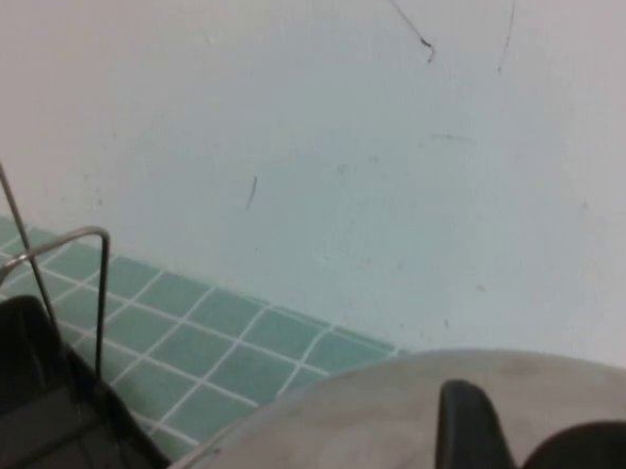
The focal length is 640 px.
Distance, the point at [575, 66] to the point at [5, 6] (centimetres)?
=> Looks like 38.8 centimetres.
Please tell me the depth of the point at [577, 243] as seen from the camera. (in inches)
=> Its depth is about 14.7 inches.
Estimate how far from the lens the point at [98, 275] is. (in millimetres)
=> Roughly 494 millimetres.
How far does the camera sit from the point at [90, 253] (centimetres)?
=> It's 52.1 centimetres away.
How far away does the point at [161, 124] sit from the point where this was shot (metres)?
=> Approximately 0.462 metres.
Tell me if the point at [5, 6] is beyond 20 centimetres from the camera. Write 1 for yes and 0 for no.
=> 1
